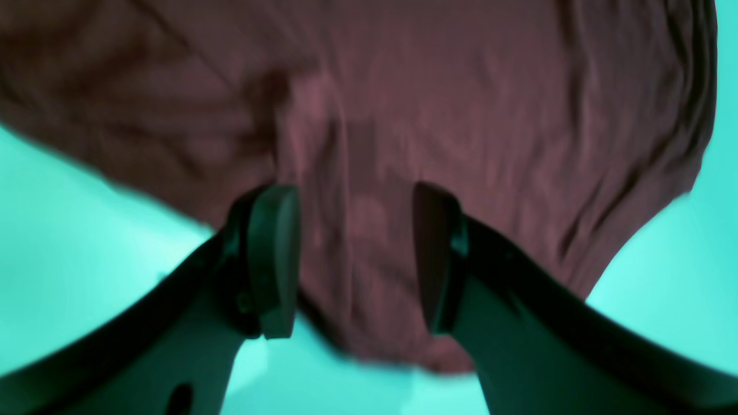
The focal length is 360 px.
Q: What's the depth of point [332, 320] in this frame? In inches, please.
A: around 8 inches
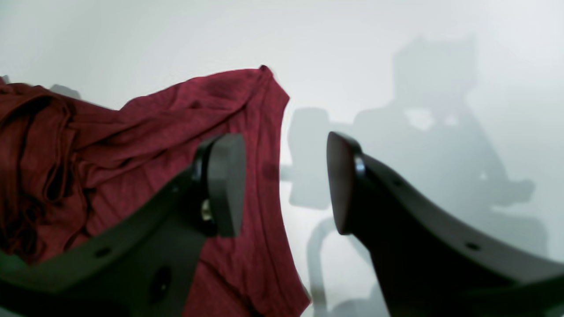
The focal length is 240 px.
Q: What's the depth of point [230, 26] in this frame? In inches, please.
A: around 9 inches
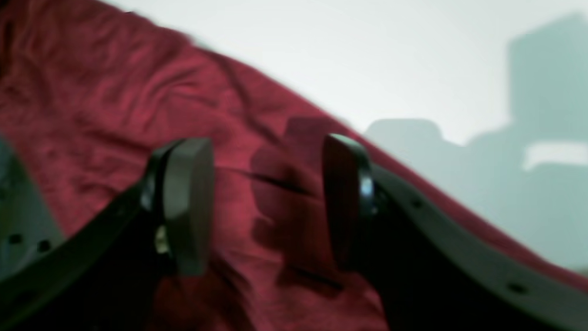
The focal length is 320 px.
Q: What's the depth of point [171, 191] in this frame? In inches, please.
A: around 3 inches
